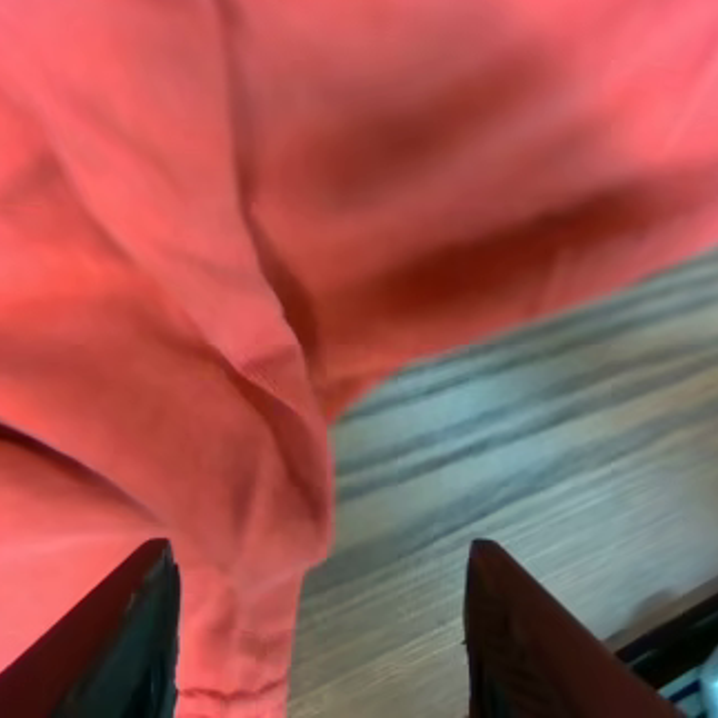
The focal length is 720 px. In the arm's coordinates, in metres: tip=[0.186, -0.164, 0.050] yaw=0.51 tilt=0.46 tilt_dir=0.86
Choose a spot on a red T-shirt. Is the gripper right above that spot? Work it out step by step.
Red T-shirt: at (83, 181)
Spot straight below the gripper: (206, 416)
Gap right in the image ≈ -0.020 m
Gap up in the image ≈ 0.047 m
Image right, in the arm's axes = (cos(yaw), sin(yaw)) = (cos(0.51), sin(0.51)) = (0.873, 0.488)
Image up, in the arm's axes = (-sin(yaw), cos(yaw)) = (-0.488, 0.873)
Move = gap right × image right + gap up × image up = -0.020 × (0.873, 0.488) + 0.047 × (-0.488, 0.873) = (-0.040, 0.031) m
Target = tip + move = (0.186, -0.164) + (-0.040, 0.031) = (0.146, -0.133) m
Distance to move = √((-0.040)² + 0.031²) = 0.051 m
Lined up (within 0.02 m)? 0.051 ≥ 0.02, so no
